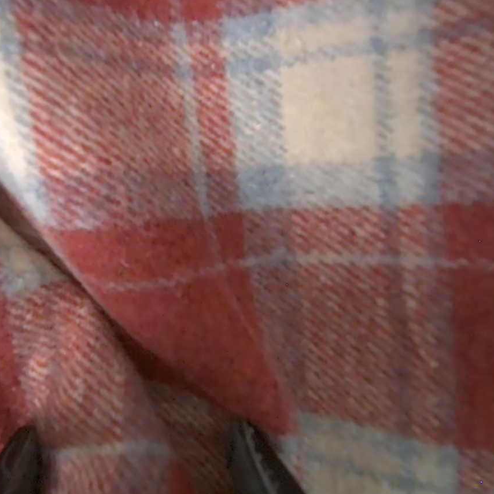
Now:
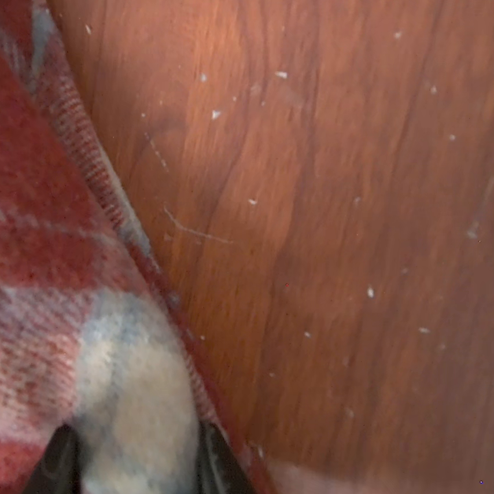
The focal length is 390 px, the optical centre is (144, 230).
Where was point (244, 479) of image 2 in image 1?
on the gripper
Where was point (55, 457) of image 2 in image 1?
on the gripper
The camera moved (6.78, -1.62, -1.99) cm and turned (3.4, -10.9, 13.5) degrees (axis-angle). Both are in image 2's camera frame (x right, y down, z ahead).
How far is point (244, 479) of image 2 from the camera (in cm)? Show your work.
Same point in image 1: it moves with the camera, so can't triangulate
Depth ≈ 7.5 cm
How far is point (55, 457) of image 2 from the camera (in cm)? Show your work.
Same point in image 1: it moves with the camera, so can't triangulate
Depth ≈ 8.1 cm
